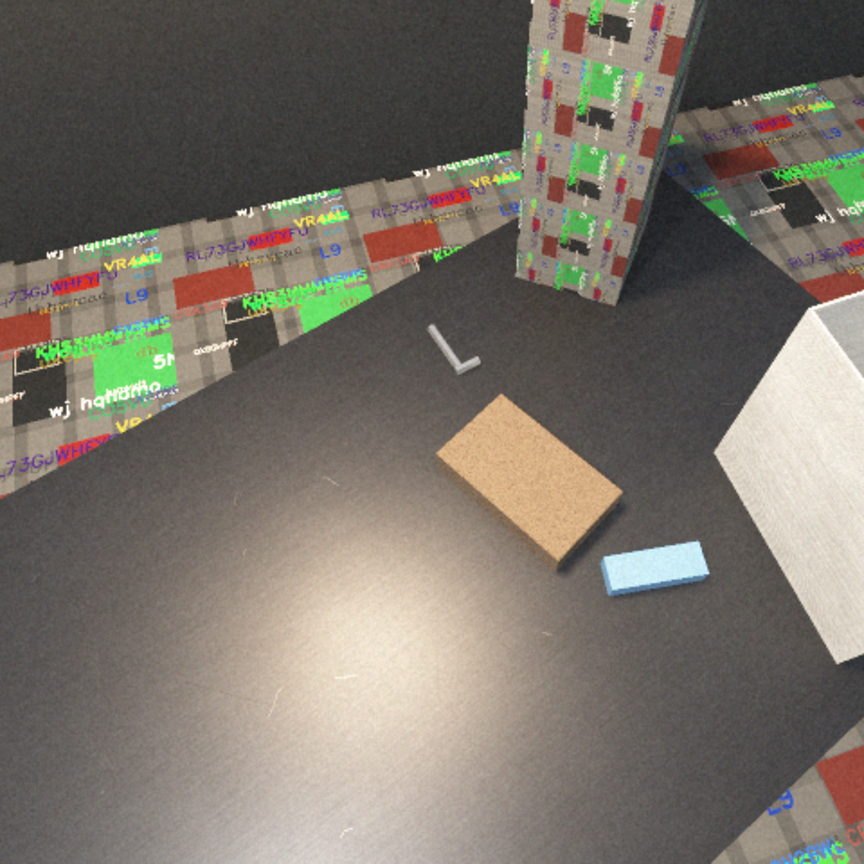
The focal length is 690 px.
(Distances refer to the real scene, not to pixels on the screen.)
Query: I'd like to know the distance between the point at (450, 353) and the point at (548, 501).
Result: 14.2 cm
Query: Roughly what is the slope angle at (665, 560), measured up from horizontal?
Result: 0 deg
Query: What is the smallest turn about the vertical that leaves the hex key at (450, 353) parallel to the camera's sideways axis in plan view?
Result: 61 deg
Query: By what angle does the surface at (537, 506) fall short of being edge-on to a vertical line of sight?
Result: 90 deg
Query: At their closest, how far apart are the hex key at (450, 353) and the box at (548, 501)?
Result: 4.0 cm
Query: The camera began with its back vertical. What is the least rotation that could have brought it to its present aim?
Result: 62 deg
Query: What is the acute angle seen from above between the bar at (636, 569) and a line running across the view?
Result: 7 deg
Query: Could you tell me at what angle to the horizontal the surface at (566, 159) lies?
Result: 90 deg
